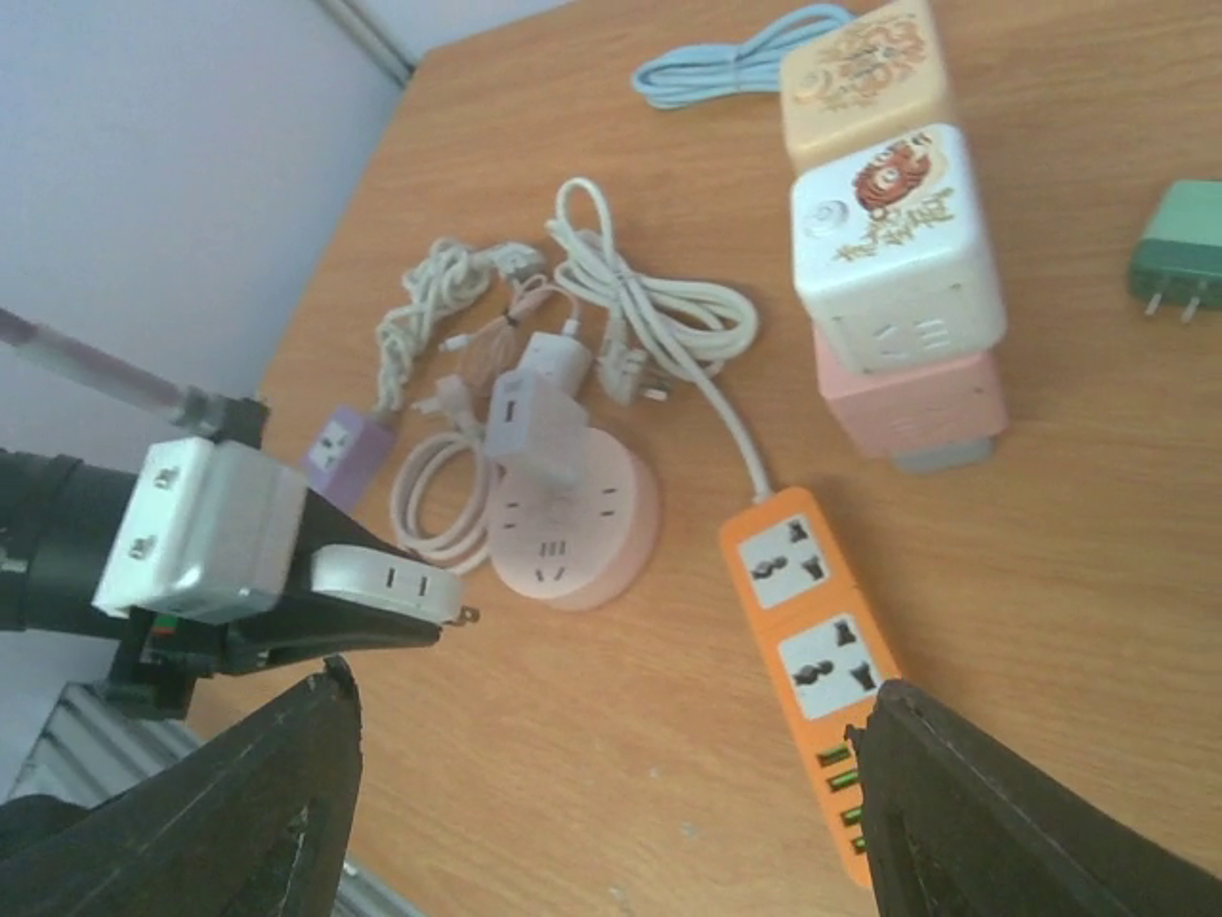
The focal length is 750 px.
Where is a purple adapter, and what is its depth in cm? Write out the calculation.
Pixel: (344, 449)
Endpoints: (317, 438), (375, 475)
Apparent span = √((375 − 317)² + (475 − 438)²) = 69 px
Actual span ≈ 5.3 cm
Distance = focal length × actual span / apparent span = 750 × 5.3 / 69 = 57.6 cm
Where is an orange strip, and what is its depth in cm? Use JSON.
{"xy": [810, 660], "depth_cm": 30.5}
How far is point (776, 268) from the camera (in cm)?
43.5
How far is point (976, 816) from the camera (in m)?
0.066
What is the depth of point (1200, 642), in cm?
26.4
